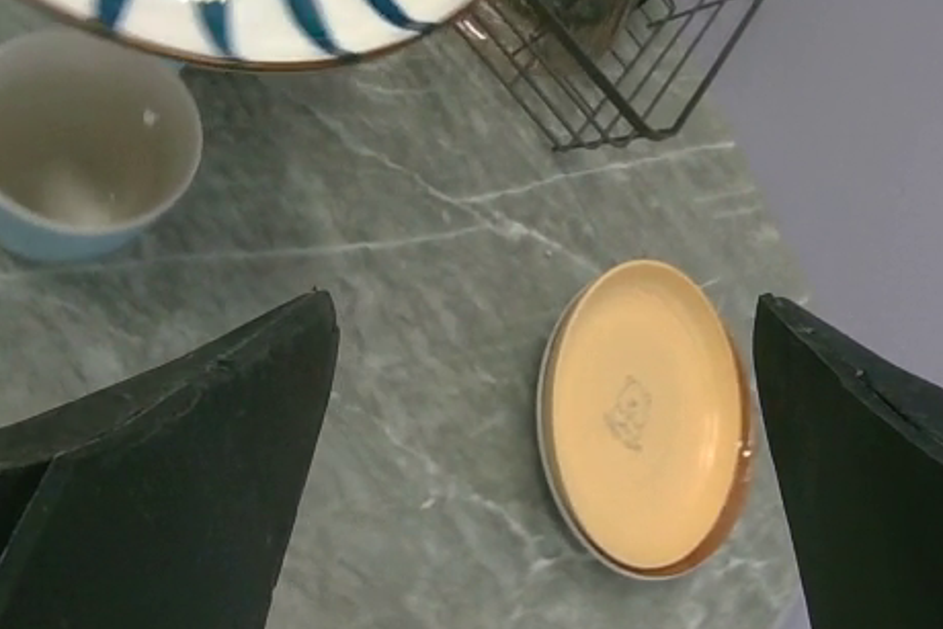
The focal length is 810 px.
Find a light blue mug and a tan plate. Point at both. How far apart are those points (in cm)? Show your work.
Light blue mug: pixel (76, 126), depth ≈ 35.0 cm
Tan plate: pixel (642, 378), depth ≈ 56.6 cm
Difference in the image plane ≈ 30.8 cm
Depth difference = 56.6 - 35.0 = 21.6 cm
Total distance = √(difference in the image plane² + depth difference²) = √(30.8² + 21.6²) = 37.6 cm
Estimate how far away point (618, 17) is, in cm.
53.2
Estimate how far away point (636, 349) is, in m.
0.564
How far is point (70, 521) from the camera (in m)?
0.072
